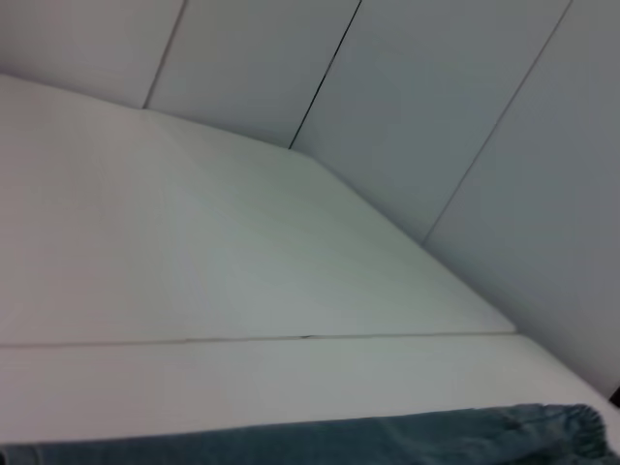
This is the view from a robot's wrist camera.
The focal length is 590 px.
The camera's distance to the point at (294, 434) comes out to 40.5 cm.
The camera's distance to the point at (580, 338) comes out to 87.8 cm.
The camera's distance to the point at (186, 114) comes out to 105.4 cm.
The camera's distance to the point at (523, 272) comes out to 94.0 cm.
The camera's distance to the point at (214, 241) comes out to 67.1 cm.
